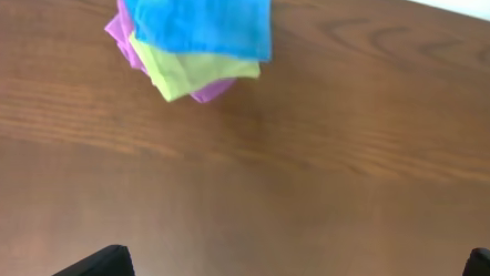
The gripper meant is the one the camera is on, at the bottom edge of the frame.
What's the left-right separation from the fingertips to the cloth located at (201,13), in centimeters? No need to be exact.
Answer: Approximately 11 cm left.
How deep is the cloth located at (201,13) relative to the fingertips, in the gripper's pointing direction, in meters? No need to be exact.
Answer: Looks like 0.37 m.
